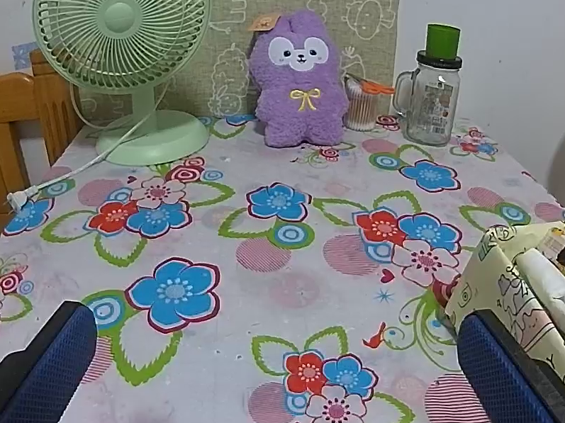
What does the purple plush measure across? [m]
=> Roughly 0.124 meters
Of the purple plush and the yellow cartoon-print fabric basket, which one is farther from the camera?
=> The purple plush
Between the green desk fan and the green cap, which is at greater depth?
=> The green cap
